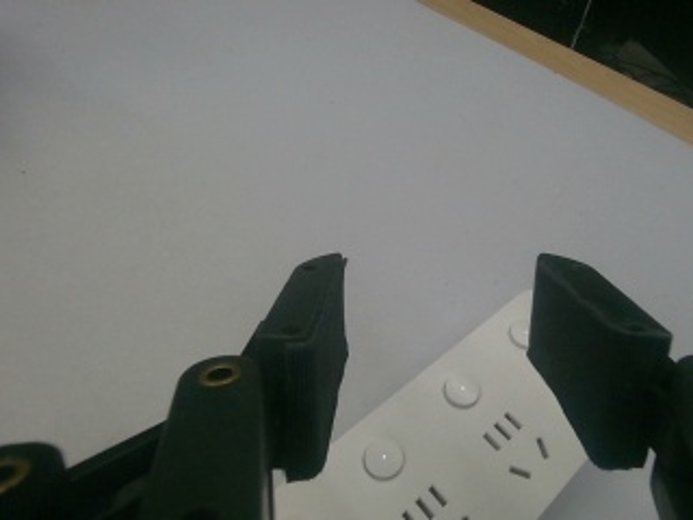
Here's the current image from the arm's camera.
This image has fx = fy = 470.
Tell me the distance between the camera and the spot at pixel (70, 300). Use cm. Answer: 25.4
Tell me the distance between the camera and the spot at pixel (241, 48). Use cm. Answer: 43.7
Tell me the distance between the camera and the spot at pixel (668, 425). Use cm. Answer: 6.5
Tell me the distance between the camera and the spot at pixel (215, 228). Use cm. Answer: 28.8
